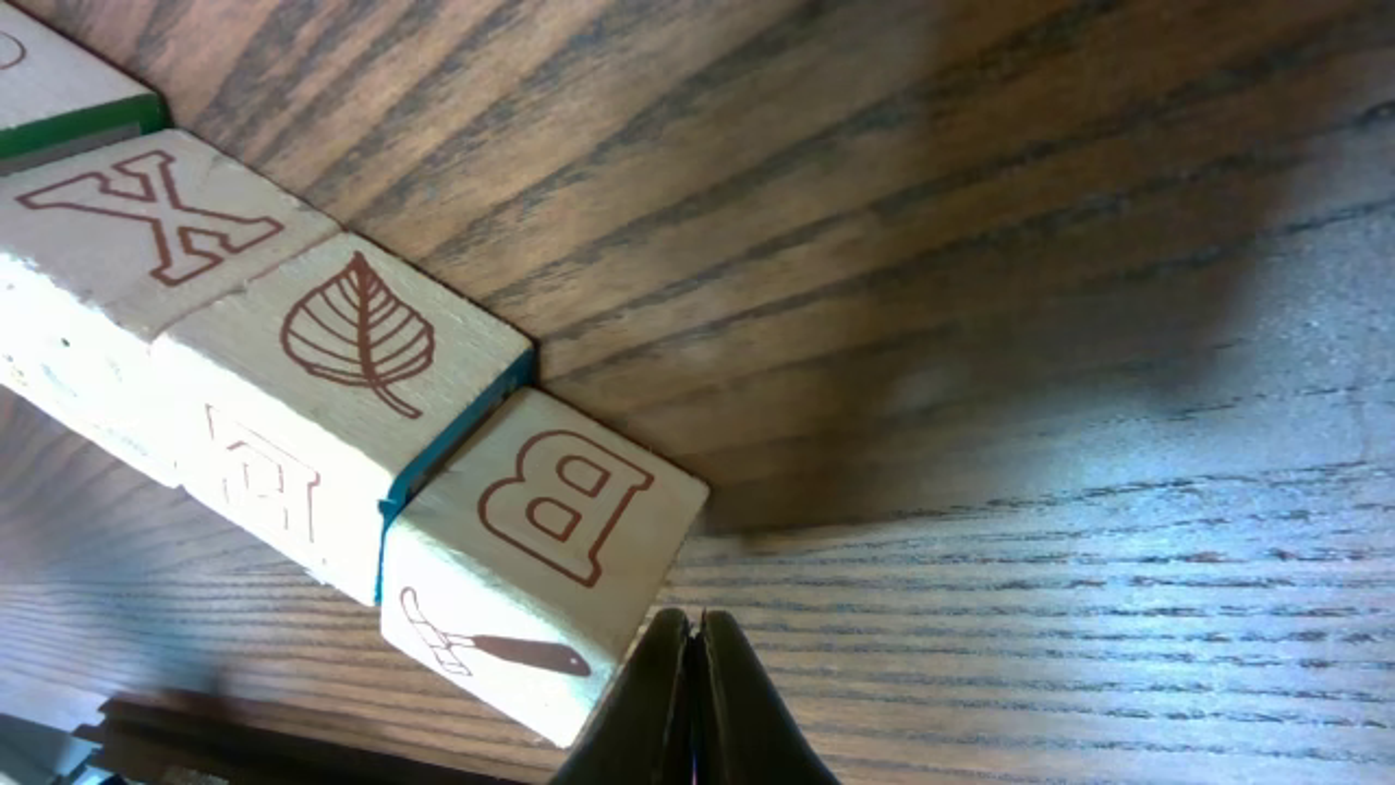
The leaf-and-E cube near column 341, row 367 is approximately 0.030 m in width.
